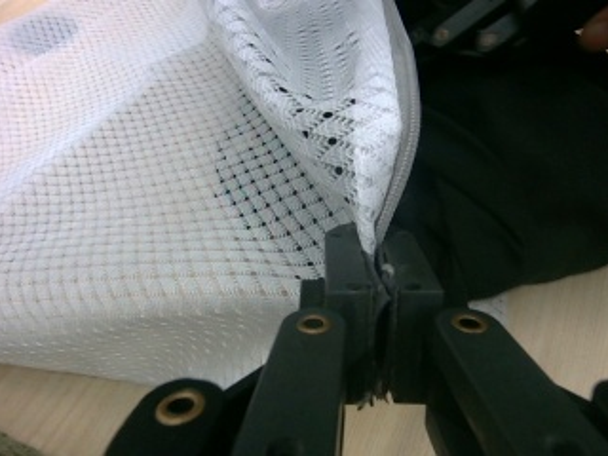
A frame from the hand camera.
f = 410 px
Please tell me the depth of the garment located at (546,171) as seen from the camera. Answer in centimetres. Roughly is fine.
19 centimetres
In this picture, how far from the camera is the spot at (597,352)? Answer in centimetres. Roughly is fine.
20 centimetres
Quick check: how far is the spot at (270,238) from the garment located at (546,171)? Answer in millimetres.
132 millimetres
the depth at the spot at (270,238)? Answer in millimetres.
175 millimetres
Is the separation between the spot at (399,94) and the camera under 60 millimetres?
Nope
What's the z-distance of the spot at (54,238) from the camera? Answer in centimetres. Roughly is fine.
21 centimetres
